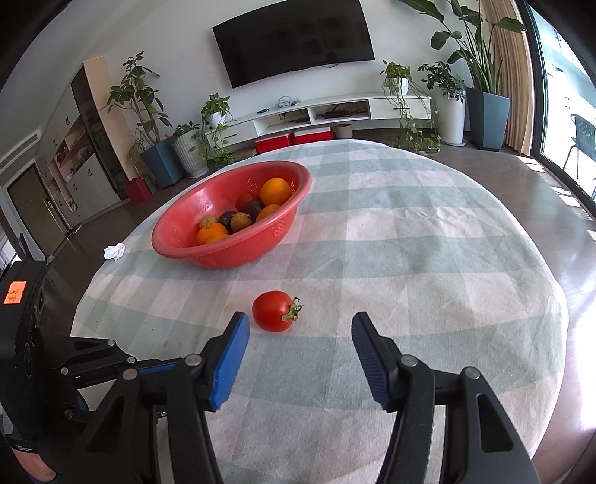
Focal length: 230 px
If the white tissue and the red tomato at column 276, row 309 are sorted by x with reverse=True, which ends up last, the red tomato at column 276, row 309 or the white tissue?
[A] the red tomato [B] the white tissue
B
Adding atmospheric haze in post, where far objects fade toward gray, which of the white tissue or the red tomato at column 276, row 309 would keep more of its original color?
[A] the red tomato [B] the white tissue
A
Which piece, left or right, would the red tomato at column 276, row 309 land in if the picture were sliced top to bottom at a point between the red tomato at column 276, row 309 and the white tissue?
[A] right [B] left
A
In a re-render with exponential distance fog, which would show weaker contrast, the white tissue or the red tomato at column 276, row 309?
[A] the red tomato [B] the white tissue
B
